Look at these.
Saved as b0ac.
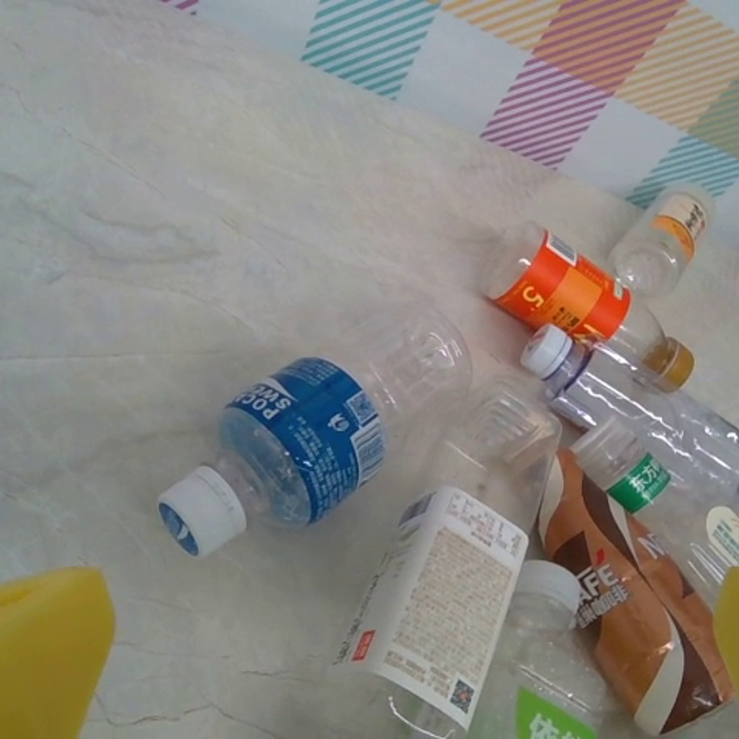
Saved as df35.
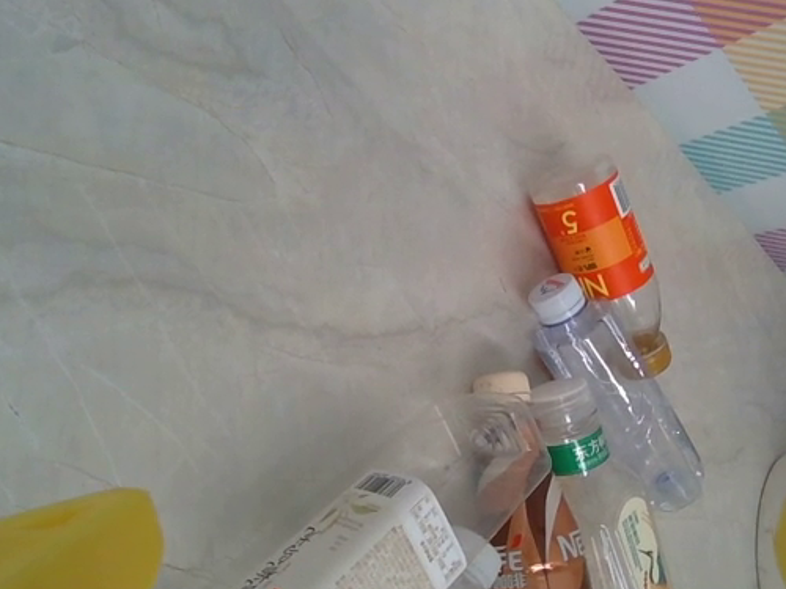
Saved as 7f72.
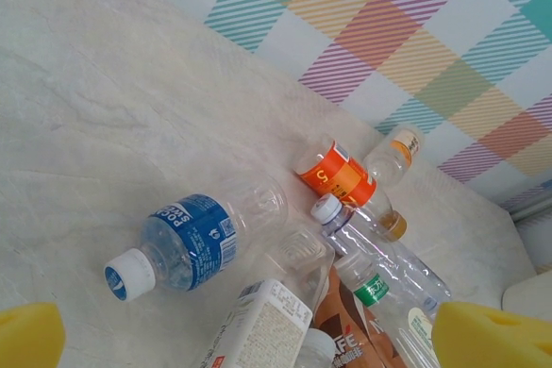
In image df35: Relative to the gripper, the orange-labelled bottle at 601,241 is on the right.
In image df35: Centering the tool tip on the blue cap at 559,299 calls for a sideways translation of fifty-eight millimetres to the right.
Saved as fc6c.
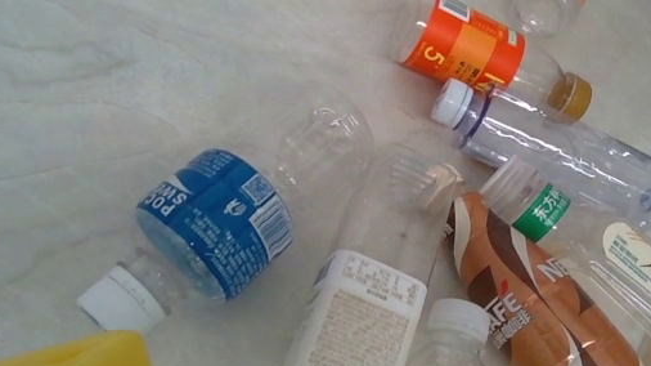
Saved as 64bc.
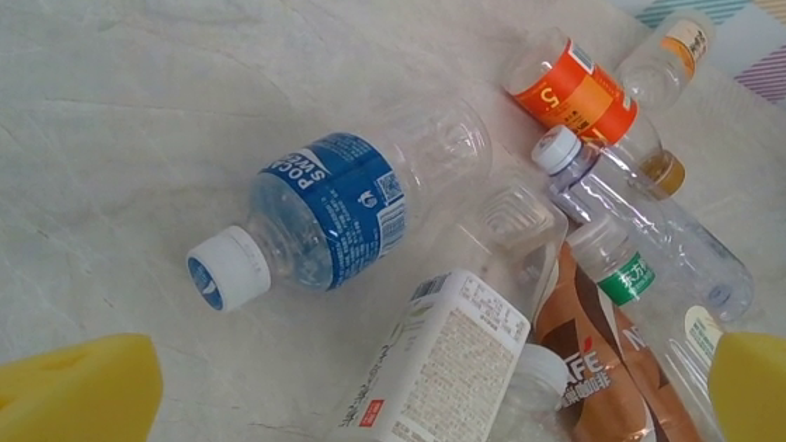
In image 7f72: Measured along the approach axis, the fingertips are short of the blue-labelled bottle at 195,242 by one hundred forty-one millimetres.
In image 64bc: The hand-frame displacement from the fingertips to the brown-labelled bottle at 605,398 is eighty-seven millimetres to the right, one hundred fifty-eight millimetres down and one hundred twenty-four millimetres forward.
